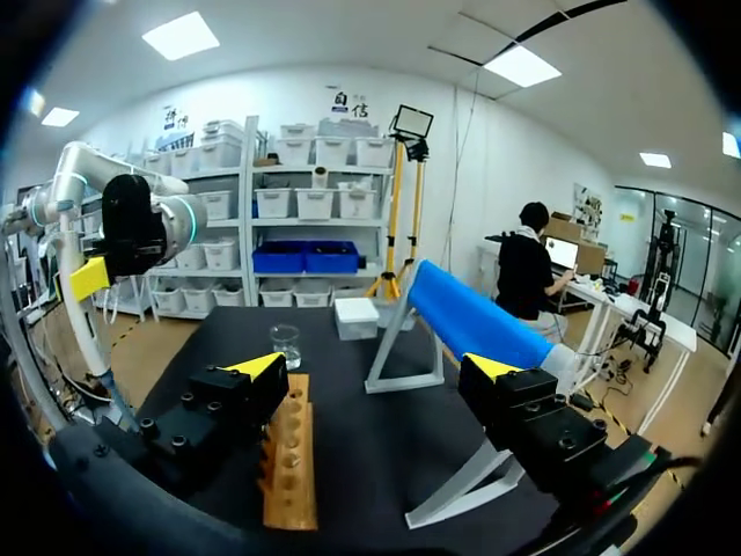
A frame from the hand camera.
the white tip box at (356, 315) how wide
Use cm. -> 11.0 centimetres.
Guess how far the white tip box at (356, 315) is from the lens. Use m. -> 0.626 metres.
